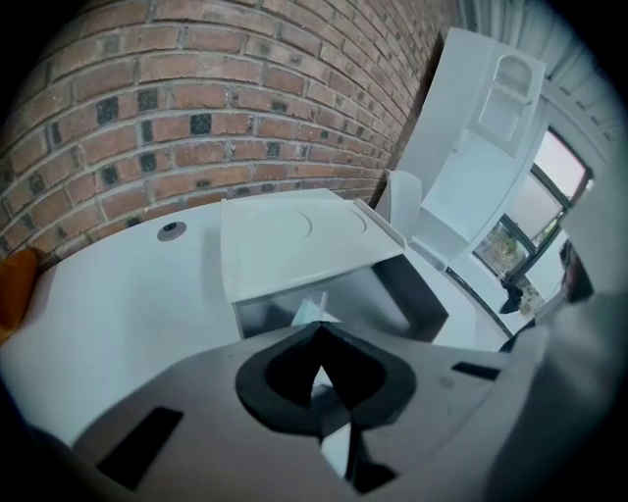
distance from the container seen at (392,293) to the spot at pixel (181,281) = 323 millimeters
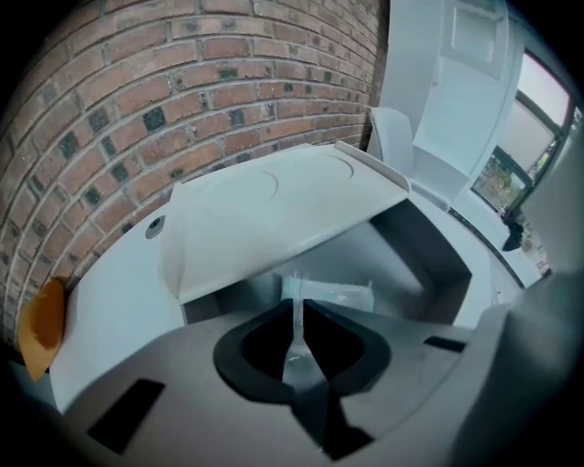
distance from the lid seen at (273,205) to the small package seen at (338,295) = 108 millimeters
